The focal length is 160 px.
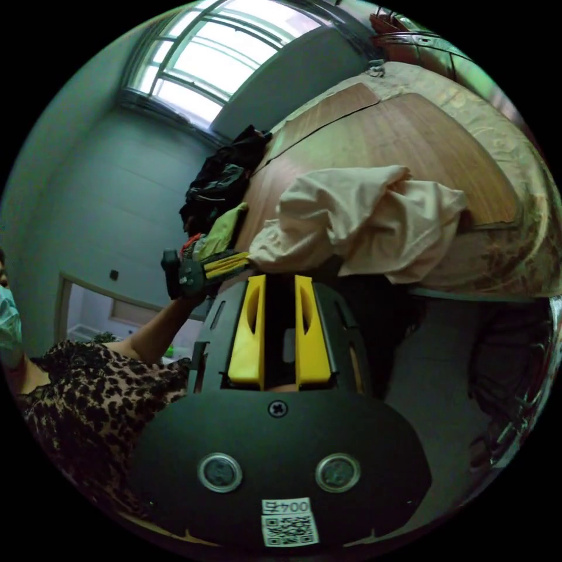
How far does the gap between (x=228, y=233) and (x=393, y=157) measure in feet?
2.590

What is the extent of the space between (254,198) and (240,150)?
0.609m

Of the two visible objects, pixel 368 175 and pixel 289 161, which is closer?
pixel 368 175

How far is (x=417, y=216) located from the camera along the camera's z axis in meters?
0.178

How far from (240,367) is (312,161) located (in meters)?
0.705

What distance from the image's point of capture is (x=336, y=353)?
6.8 cm

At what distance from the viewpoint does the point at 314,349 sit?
0.230 feet

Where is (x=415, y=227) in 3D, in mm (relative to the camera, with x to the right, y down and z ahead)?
(195, -84, 183)

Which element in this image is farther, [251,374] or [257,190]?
[257,190]

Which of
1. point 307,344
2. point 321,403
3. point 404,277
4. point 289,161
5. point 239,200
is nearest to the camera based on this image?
point 321,403

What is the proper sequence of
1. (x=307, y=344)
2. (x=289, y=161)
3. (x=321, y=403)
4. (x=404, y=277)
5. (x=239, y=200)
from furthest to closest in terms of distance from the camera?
1. (x=239, y=200)
2. (x=289, y=161)
3. (x=404, y=277)
4. (x=307, y=344)
5. (x=321, y=403)

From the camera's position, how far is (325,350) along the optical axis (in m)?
0.070

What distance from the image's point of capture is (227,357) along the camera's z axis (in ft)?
0.217

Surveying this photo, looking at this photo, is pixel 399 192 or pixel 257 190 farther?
pixel 257 190

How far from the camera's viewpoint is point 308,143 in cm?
60.4

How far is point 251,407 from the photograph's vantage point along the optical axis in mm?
45

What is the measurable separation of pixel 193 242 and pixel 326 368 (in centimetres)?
128.6

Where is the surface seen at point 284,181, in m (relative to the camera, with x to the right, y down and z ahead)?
(0.009, -0.458, 0.636)

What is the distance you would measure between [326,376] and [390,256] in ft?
0.789

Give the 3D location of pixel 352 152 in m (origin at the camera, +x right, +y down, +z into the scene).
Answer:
(0.215, -0.408, 0.377)

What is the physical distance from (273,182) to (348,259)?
2.177 ft

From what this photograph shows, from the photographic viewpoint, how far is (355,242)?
272 millimetres

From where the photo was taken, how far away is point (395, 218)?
0.698 ft
